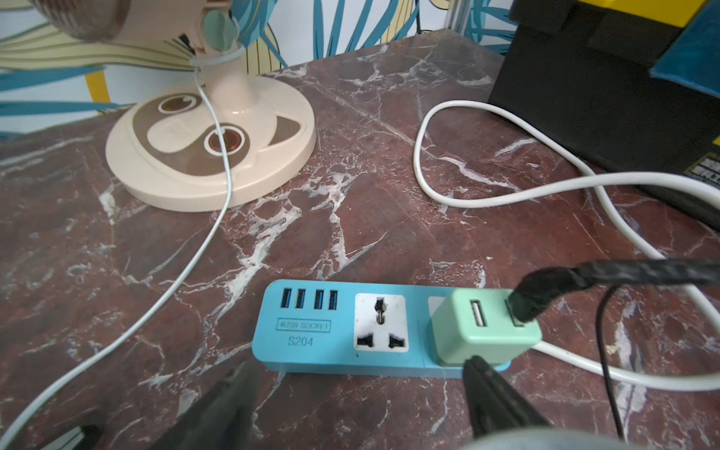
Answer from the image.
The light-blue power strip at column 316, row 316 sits 7.3 cm from the gripper's fingertips.
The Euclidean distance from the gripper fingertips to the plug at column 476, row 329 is 5.8 cm.
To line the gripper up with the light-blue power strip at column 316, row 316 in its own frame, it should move 2.8 cm to the left and 3.5 cm down.
